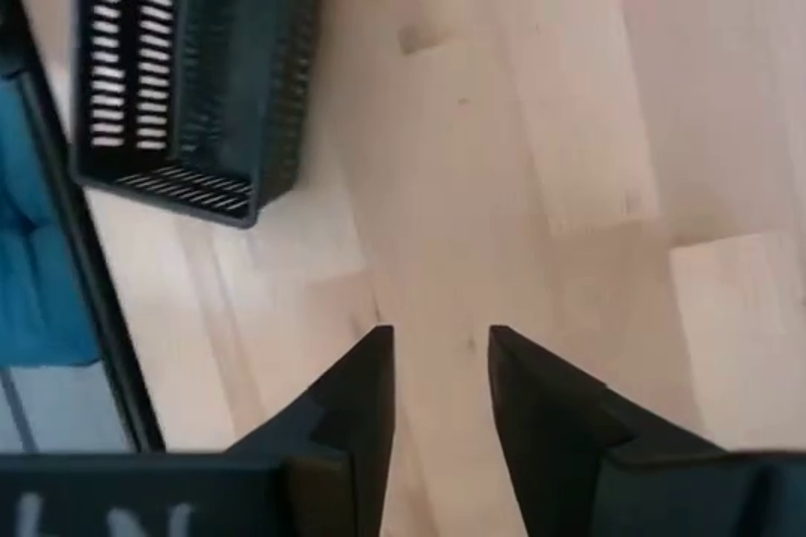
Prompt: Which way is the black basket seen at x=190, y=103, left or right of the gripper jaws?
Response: left

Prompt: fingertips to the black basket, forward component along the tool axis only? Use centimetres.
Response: 19.7

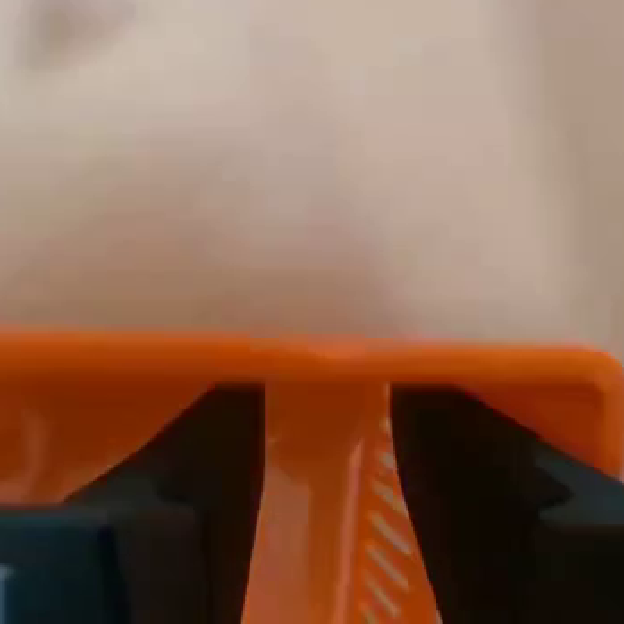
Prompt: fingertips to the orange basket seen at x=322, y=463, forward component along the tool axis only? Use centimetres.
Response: 1.2

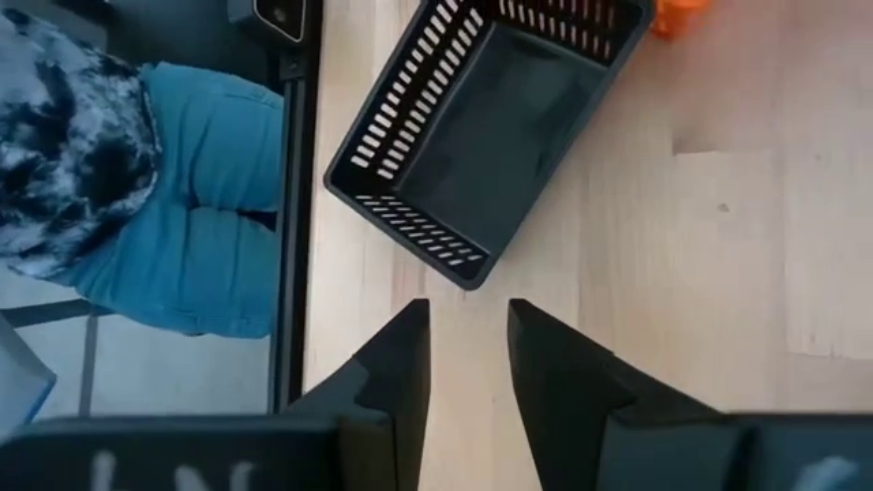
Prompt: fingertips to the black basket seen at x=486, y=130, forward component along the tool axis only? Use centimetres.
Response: 18.8

